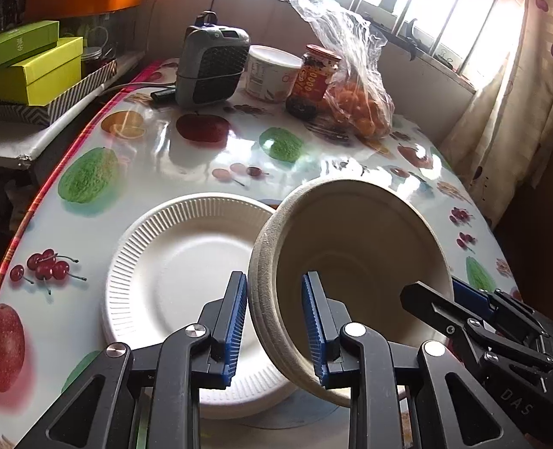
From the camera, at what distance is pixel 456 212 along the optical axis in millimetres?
427

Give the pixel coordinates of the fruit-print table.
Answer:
[110,225]

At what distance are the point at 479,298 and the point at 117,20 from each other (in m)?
0.742

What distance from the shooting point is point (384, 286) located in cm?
17.6

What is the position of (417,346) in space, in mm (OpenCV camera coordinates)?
(86, 75, 134)

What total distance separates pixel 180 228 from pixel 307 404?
0.583 ft

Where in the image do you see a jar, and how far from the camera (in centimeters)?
[315,80], 40.5 centimeters

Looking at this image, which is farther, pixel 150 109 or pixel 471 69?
pixel 471 69

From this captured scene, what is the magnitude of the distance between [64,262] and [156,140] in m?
0.197

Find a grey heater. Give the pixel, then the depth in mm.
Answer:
(211, 61), 315 mm

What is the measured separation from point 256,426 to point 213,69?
41.8 centimetres

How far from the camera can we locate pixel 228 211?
0.229 meters

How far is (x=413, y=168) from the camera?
482mm

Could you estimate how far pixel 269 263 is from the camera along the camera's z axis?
0.113 m

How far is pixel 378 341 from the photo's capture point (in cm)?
7.4

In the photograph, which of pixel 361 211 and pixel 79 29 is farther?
pixel 79 29

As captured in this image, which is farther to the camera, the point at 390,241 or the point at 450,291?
the point at 390,241

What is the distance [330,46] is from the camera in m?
0.427

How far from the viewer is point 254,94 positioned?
46.5 centimetres

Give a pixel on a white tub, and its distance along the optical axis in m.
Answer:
[271, 72], 0.420 m

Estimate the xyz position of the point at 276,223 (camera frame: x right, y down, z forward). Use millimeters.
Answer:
(0, 0, 124)
